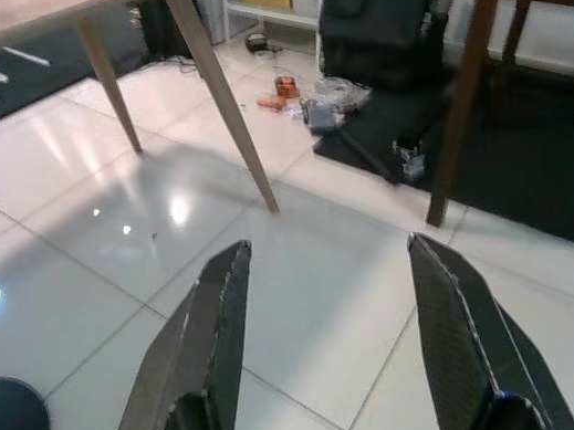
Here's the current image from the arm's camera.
1. How far from the camera would you say point column 73, row 405 is? (Unit: meters) Roughly is fine. Use a full sentence.
The picture puts point column 73, row 405 at a depth of 0.9 metres.
2. Is point column 341, row 91 farther from the camera than point column 367, row 211, or is it the other way around? Use a full sentence.
Measured from the camera, the farther of point column 341, row 91 and point column 367, row 211 is point column 341, row 91.
3. How far is point column 96, row 369 from where the picture was taken? (Unit: meters) Roughly is fine. Use a full sentence.
The distance between the camera and point column 96, row 369 comes out to 0.9 metres.
4. nearer the camera? point column 343, row 124 or point column 27, row 217
Use a full sentence.
Checking point column 343, row 124 against point column 27, row 217, the one with less depth is point column 27, row 217.
5. Does point column 49, row 386 fall at a range of less than 1.5 metres from the camera? True or false?
true
6. how far between point column 367, row 211 and point column 343, row 124
(Unit: meters) Roughly is fine. Use a full sentence.
Between point column 367, row 211 and point column 343, row 124, the distance is 0.4 metres.
